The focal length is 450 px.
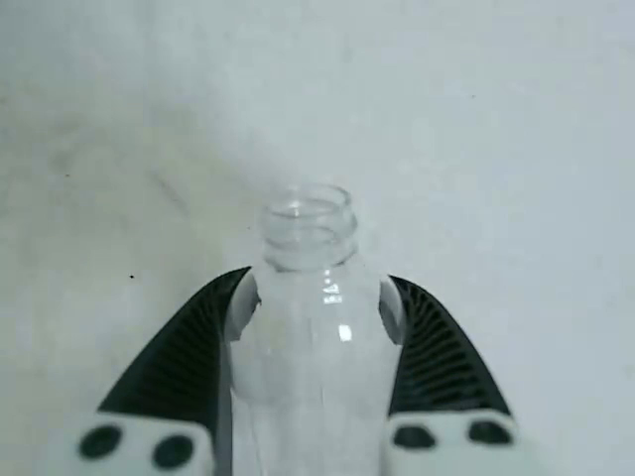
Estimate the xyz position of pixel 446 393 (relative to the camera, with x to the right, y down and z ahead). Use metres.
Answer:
(0.023, 0.030, 0.087)

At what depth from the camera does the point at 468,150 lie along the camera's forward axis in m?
0.163

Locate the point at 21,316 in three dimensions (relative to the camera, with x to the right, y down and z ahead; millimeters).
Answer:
(-99, 25, 145)

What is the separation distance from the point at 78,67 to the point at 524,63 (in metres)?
0.147

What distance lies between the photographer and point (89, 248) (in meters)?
0.144

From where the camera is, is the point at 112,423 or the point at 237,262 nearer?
the point at 112,423

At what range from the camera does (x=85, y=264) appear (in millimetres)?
145

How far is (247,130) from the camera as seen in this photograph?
0.479 feet

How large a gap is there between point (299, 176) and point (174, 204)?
4.2 centimetres

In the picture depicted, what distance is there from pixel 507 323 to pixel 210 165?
130 millimetres

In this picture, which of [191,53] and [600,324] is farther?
[600,324]

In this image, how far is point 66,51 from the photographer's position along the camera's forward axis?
132 mm

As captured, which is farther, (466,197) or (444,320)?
(466,197)

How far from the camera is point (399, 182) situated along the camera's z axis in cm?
16.0

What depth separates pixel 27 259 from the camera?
0.465 ft

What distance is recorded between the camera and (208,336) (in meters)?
0.105

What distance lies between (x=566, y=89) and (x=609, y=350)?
114 millimetres

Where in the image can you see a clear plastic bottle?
[307,224]
